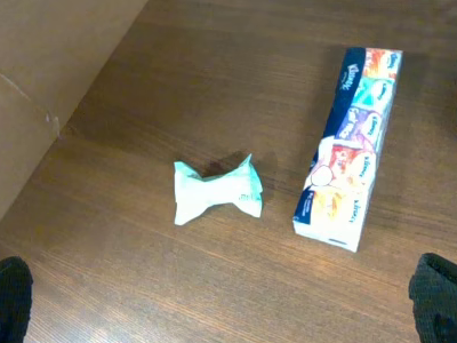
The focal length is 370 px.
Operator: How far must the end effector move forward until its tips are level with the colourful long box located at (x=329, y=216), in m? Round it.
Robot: approx. 0.26m
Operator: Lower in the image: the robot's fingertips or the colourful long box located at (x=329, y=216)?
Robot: the robot's fingertips
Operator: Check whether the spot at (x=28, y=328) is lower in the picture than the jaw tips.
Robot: yes
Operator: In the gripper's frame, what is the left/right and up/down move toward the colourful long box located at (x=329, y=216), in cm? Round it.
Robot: right 11cm, then down 18cm
